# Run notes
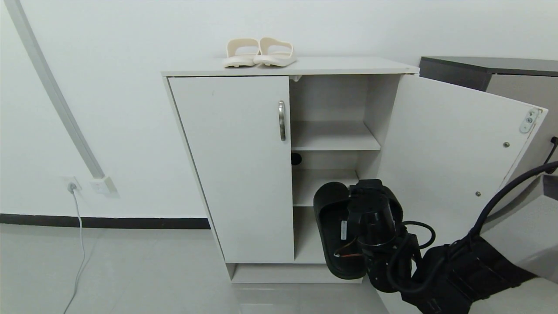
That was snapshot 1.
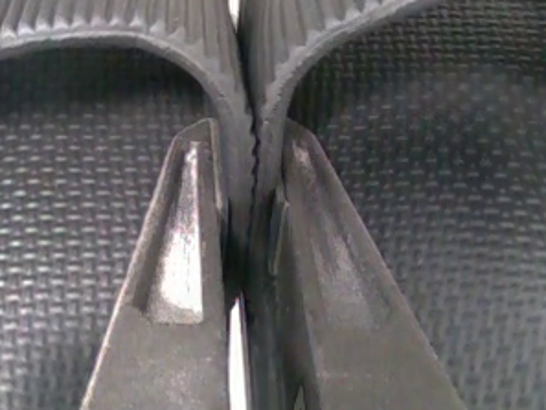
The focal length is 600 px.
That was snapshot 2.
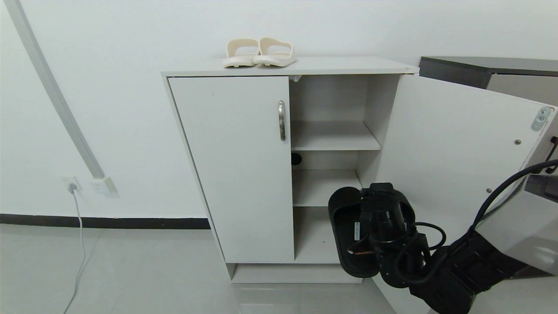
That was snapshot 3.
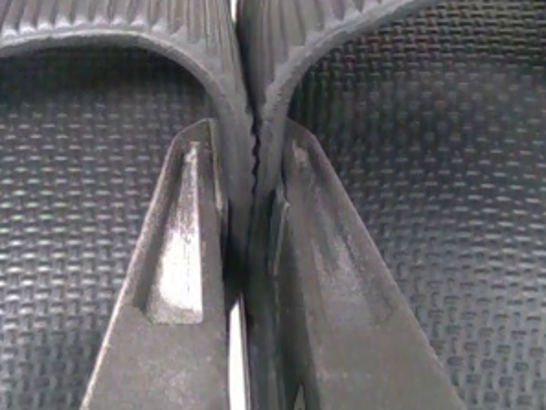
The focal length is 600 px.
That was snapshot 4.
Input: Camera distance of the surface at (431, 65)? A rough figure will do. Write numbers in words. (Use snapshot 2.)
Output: seven inches
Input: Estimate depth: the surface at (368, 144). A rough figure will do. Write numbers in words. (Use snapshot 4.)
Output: six inches
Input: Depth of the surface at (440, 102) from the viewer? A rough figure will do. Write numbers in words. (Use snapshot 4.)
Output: six inches
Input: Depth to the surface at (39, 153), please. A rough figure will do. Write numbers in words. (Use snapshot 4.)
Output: six inches
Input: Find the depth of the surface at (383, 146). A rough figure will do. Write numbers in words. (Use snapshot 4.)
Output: six inches
